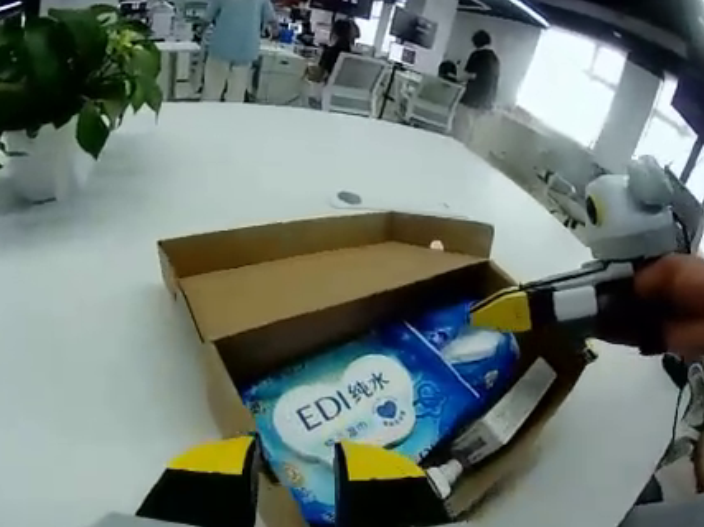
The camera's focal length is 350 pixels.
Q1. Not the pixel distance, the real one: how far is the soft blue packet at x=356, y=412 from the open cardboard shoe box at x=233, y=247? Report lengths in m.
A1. Somewhere around 0.200 meters.

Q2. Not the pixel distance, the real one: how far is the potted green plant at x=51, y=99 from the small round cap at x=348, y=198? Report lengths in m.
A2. Somewhere around 0.461 meters.

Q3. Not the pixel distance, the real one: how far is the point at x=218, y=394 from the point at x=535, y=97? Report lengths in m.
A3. Somewhere around 5.291 meters.

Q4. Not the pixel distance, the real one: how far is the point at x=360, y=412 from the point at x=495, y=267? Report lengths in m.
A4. Somewhere around 0.209 meters.

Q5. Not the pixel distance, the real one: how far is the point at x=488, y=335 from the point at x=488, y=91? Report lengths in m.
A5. Somewhere around 3.370 meters.

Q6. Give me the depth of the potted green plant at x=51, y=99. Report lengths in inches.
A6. I'd say 9.9 inches.

